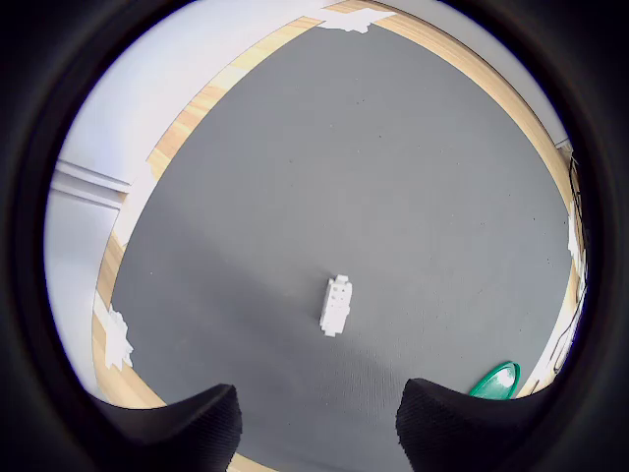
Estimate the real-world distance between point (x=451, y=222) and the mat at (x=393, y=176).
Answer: 4.6 cm
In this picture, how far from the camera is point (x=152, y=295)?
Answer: Roughly 15.3 cm from the viewpoint.
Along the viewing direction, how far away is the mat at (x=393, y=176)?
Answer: The depth is 15.3 cm.
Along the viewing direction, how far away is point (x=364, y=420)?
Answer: Close to 14.4 cm.
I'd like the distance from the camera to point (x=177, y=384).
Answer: Its depth is about 14.9 cm.
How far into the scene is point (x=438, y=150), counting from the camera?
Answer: Point (x=438, y=150) sits about 15.3 cm away.
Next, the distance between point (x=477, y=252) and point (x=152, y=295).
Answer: It's about 21.7 cm.
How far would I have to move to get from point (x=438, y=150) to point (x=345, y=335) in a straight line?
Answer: That's roughly 12.8 cm.
